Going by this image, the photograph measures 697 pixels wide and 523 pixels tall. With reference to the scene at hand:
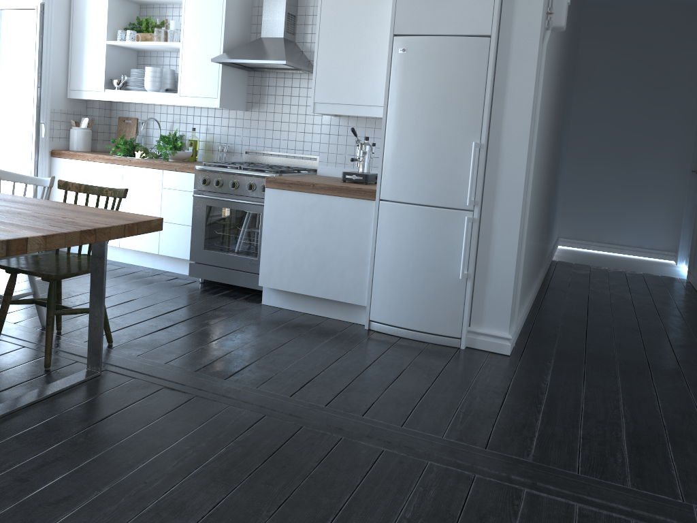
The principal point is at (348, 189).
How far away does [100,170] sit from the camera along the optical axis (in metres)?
4.95

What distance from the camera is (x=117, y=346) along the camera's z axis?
3123 mm

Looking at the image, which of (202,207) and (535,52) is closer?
(535,52)

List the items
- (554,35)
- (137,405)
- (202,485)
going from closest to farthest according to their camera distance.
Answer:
(202,485) → (137,405) → (554,35)

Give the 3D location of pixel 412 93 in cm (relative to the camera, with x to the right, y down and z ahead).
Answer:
(38, -57, 354)

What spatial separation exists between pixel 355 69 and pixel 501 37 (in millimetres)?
1026

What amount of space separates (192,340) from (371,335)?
1.05m

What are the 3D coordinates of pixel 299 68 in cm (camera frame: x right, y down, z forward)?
(-36, -90, 444)

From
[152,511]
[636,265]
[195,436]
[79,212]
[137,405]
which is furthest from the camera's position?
[636,265]

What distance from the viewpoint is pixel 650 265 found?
714 centimetres

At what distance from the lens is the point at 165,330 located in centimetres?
343

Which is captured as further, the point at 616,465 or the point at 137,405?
the point at 137,405

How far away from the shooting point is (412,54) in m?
3.53

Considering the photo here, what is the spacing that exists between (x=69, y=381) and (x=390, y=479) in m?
1.49

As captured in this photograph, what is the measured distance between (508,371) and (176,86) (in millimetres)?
3628

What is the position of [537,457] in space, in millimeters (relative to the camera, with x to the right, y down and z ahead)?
(733, 1037, 2326)

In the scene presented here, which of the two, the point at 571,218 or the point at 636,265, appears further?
the point at 571,218

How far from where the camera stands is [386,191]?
3.64 m

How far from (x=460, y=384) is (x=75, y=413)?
175 centimetres

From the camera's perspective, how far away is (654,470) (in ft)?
7.54

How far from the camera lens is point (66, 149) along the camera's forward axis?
528 centimetres

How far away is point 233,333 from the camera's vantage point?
3464 mm

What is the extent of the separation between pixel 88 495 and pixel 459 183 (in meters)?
2.37
